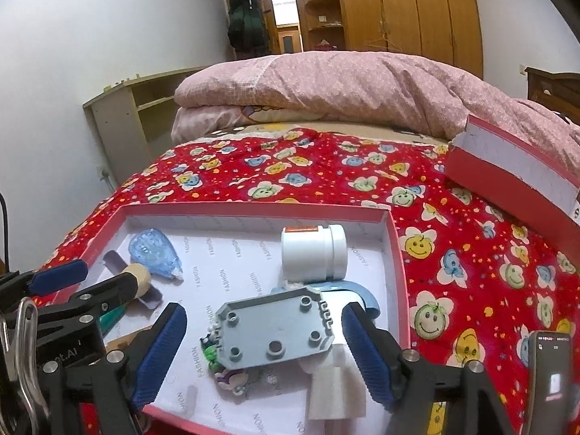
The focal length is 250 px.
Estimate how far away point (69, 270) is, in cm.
15.3
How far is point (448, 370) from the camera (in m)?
0.061
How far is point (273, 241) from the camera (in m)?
0.221
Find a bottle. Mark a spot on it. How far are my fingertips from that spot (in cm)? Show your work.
Where the fingertips would meet: at (267, 308), depth ≈ 12.9 cm
Bottle: at (311, 253), depth ≈ 15.9 cm
Ahead = object depth - fingertip depth = 15.9 - 12.9 = 3.0 cm
Right of the fingertips ≈ 2.8 cm
Down from the fingertips ≈ -2.8 cm
Total distance = sqrt(ahead^2 + right^2 + down^2) = sqrt(3.0^2 + 2.8^2 + (-2.8)^2) = 5.0 cm
